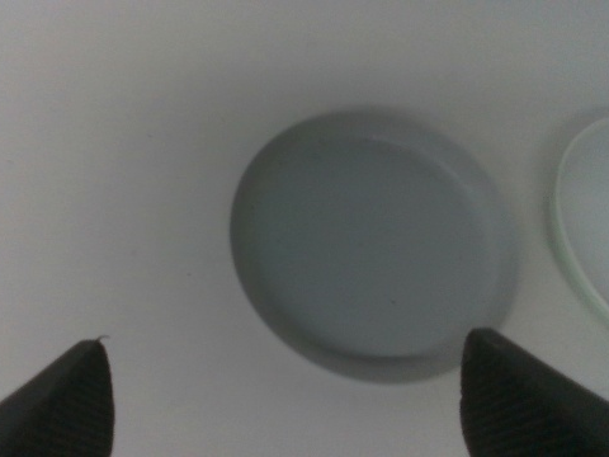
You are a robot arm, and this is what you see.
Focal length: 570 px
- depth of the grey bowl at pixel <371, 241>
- Approx. 38.1 cm.
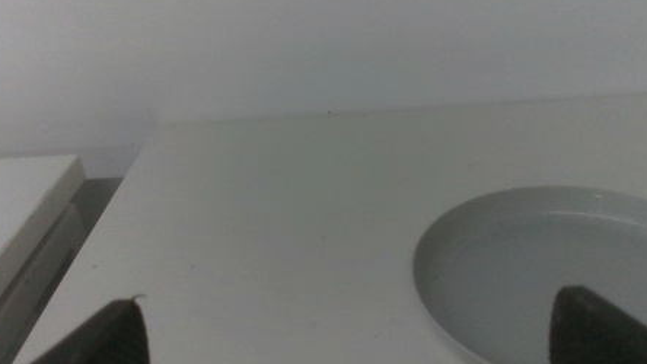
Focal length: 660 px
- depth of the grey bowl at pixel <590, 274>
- Approx. 38.4 cm.
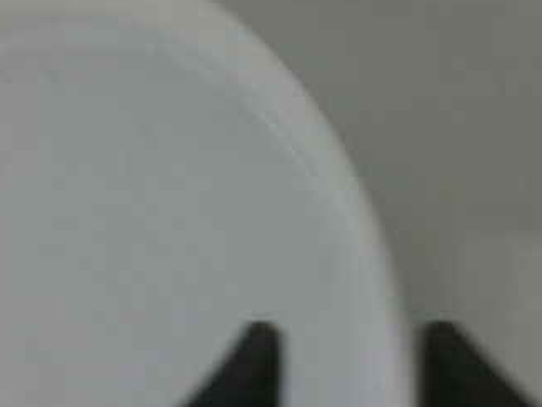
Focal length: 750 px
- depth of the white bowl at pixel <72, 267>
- Approx. 17.9 cm.
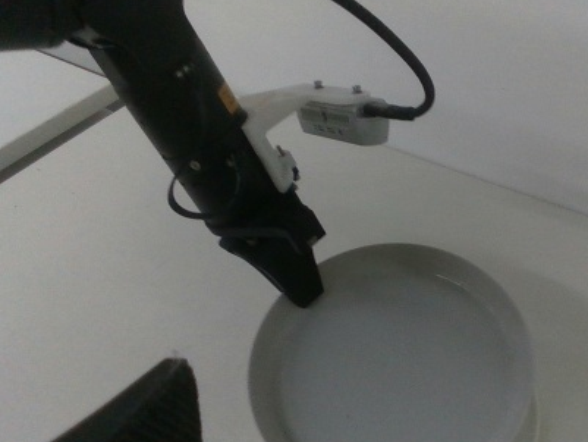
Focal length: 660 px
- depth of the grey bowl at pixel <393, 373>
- Approx. 42.2 cm.
